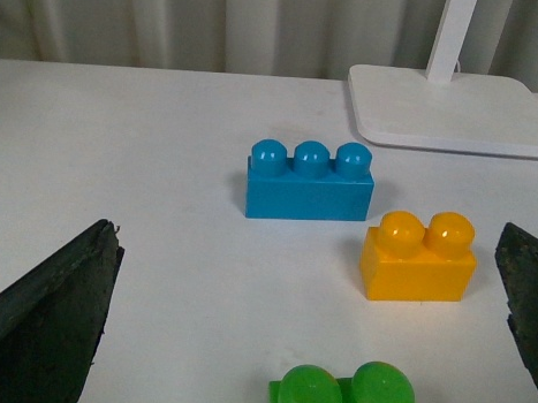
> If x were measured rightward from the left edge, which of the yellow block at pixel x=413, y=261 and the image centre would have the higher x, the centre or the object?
The object
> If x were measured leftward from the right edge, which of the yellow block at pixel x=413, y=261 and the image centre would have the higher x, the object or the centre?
The centre
